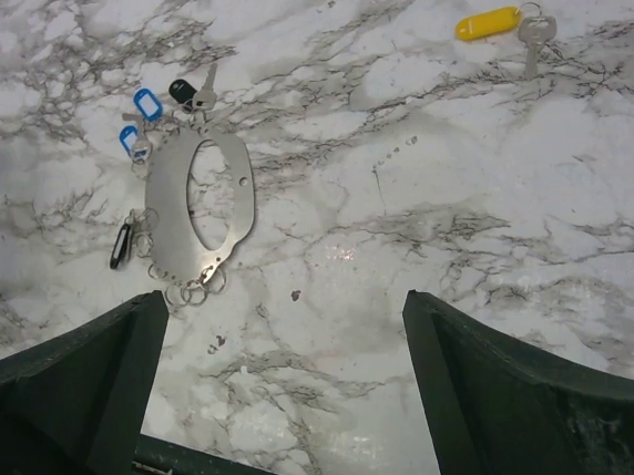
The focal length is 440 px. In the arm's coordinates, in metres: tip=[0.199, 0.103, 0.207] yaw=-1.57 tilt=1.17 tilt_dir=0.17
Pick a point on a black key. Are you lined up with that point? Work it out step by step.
Black key: pixel (181, 89)
Going straight down, the gripper lands at: (391, 335)
Error right in the image ≈ -0.200 m
Error up in the image ≈ 0.259 m
Image right, in the arm's axes = (cos(yaw), sin(yaw)) = (cos(-1.57), sin(-1.57)) = (0.001, -1.000)
Image up, in the arm's axes = (-sin(yaw), cos(yaw)) = (1.000, 0.001)
Move = error right × image right + error up × image up = -0.200 × (0.001, -1.000) + 0.259 × (1.000, 0.001) = (0.259, 0.200) m
New position = tip + move = (0.199, 0.103) + (0.259, 0.200) = (0.458, 0.303) m
Distance to move = √(0.259² + 0.200²) = 0.327 m
Lined up (within 0.02 m)? 0.327 ≥ 0.02, so no
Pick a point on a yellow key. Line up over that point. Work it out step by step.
Yellow key: pixel (477, 27)
Going straight down, the gripper lands at: (391, 335)
Error right in the image ≈ 0.087 m
Error up in the image ≈ 0.241 m
Image right, in the arm's axes = (cos(yaw), sin(yaw)) = (cos(-1.57), sin(-1.57)) = (0.001, -1.000)
Image up, in the arm's axes = (-sin(yaw), cos(yaw)) = (1.000, 0.001)
Move = error right × image right + error up × image up = 0.087 × (0.001, -1.000) + 0.241 × (1.000, 0.001) = (0.241, -0.087) m
New position = tip + move = (0.199, 0.103) + (0.241, -0.087) = (0.440, 0.016) m
Distance to move = √(0.241² + (-0.087)²) = 0.256 m
Already lined up (within 0.02 m)? 0.256 ≥ 0.02, so no
